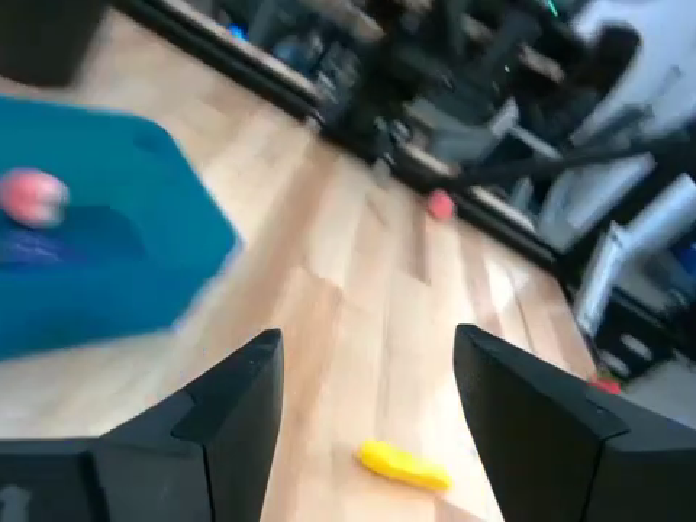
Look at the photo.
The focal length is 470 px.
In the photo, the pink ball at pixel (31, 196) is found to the left of the gripper.
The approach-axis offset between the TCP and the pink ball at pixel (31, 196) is 16cm.
